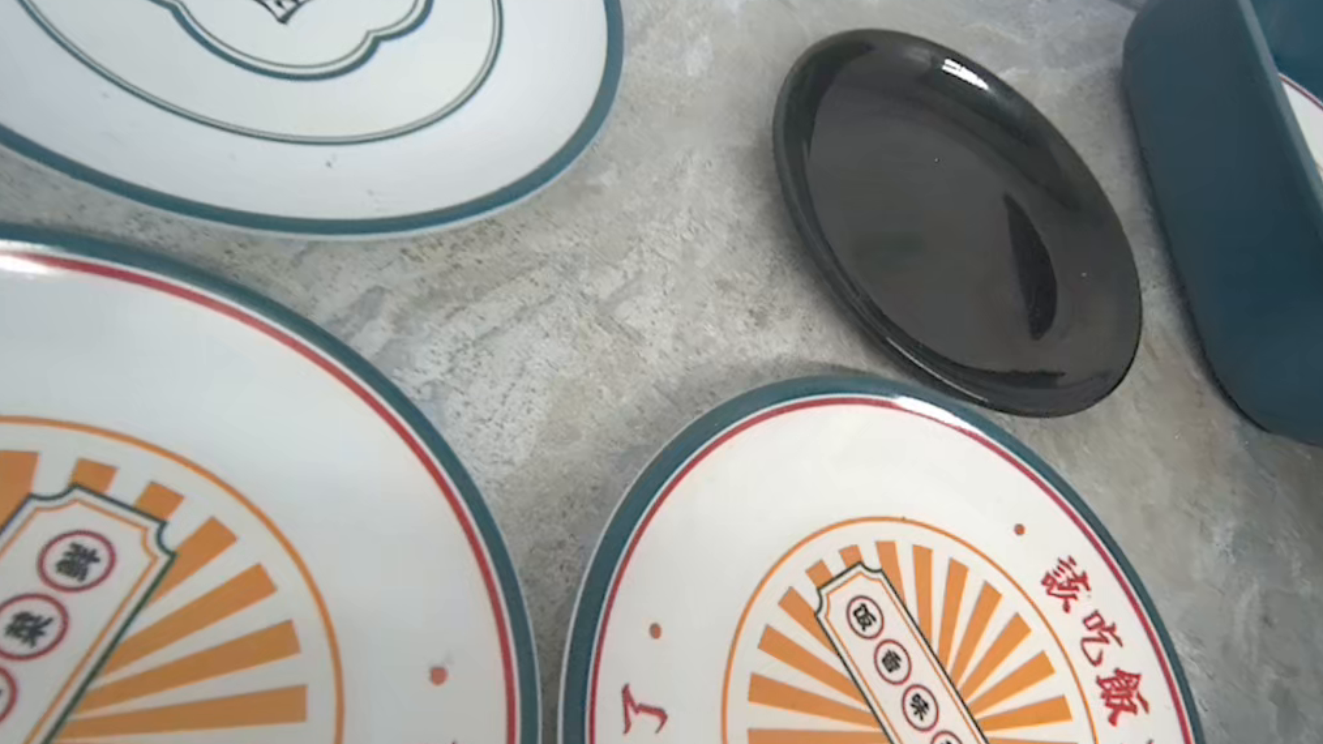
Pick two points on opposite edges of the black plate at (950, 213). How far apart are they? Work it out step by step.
Real size ≈ 14.6 cm
Opposite edges: (807, 51), (1106, 393)
Apparent size = sqrt((1106 - 807)^2 + (393 - 51)^2) = 454 px
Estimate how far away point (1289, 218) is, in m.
0.311
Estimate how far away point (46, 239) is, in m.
0.168
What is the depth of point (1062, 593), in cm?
26.0
